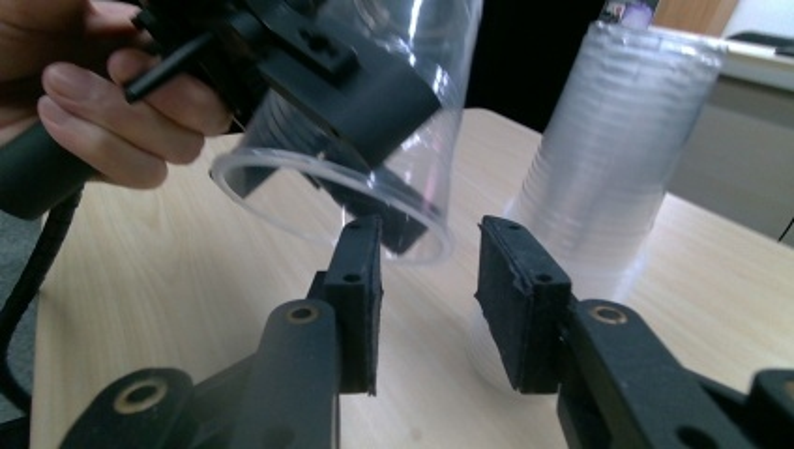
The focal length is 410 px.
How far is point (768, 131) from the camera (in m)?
1.138
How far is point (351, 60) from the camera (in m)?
0.095
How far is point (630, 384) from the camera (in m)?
0.054
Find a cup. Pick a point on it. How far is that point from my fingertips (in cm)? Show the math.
Where the fingertips would meet: at (428, 247), depth ≈ 11.2 cm
Cup: at (585, 202), depth ≈ 17.3 cm
Forward = object depth − fingertip depth = 17.3 − 11.2 = 6.1 cm
Right of the fingertips ≈ 7.1 cm
Down from the fingertips ≈ -1.5 cm
Distance = √(forward² + right² + down²) = √(6.1² + 7.1² + (-1.5)²) = 9.5 cm
